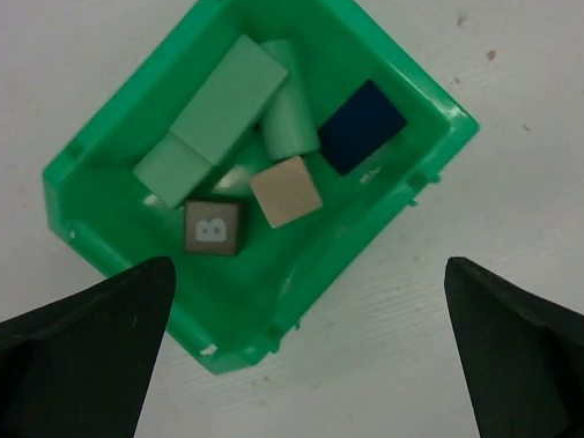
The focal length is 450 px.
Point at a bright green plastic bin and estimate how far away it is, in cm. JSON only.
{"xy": [236, 305], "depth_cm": 25.9}
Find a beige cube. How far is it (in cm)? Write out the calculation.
Pixel: (288, 195)
Edge pixels: (260, 205), (312, 179)
Size in the image = √((312 − 260)² + (205 − 179)²) = 58 px
True size ≈ 3.0 cm
Distance = focal length × true size ÷ size in the image = 450 × 3.0 ÷ 58 = 23.3 cm
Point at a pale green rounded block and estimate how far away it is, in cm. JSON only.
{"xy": [288, 128], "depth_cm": 22.5}
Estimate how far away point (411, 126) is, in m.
0.221
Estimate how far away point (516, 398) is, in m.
0.095
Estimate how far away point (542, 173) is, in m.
0.266
